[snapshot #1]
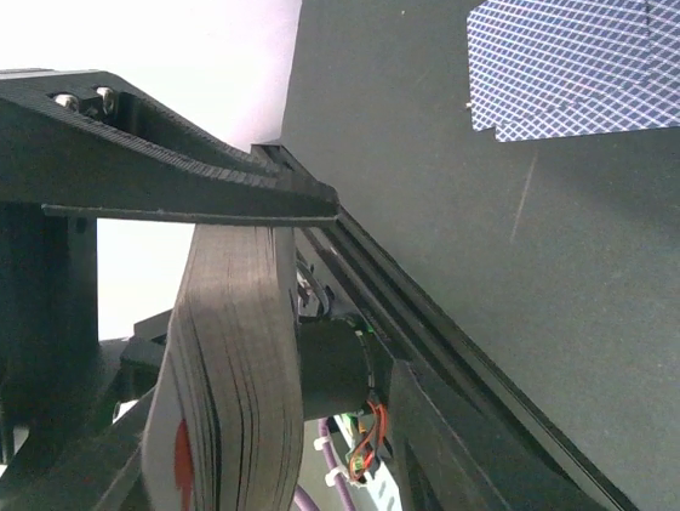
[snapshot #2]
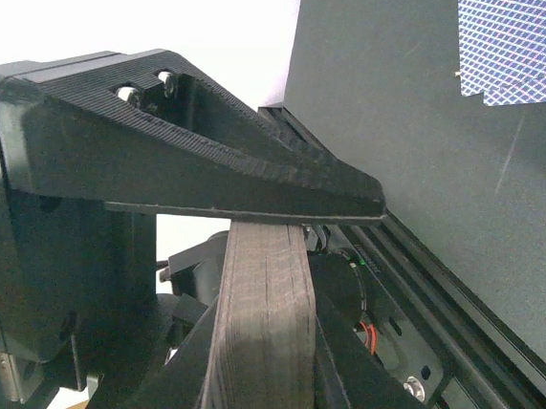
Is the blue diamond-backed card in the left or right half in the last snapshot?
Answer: Right
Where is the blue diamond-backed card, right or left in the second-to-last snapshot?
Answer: Right
